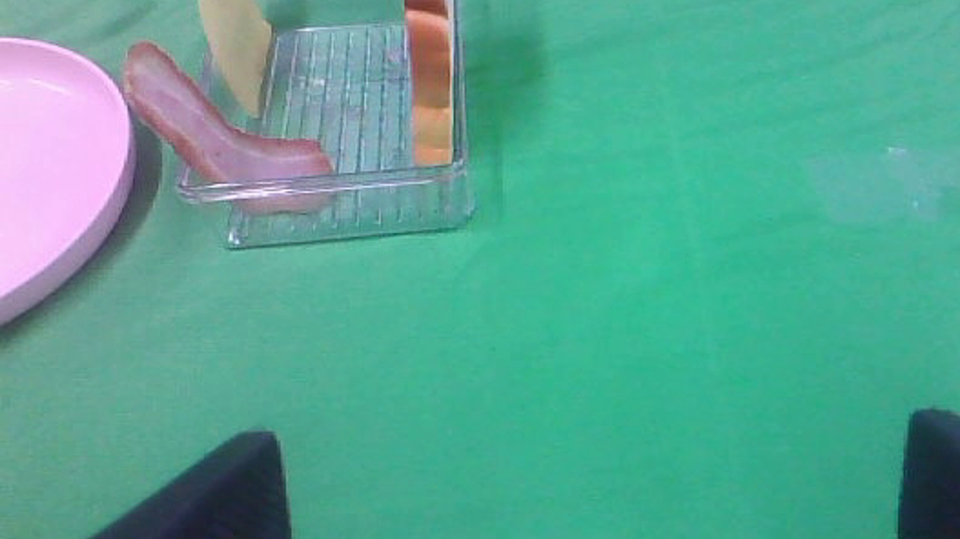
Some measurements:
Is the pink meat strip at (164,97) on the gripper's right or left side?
Left, judging by the image.
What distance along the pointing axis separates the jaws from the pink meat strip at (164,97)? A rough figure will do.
I'd say 12 in.
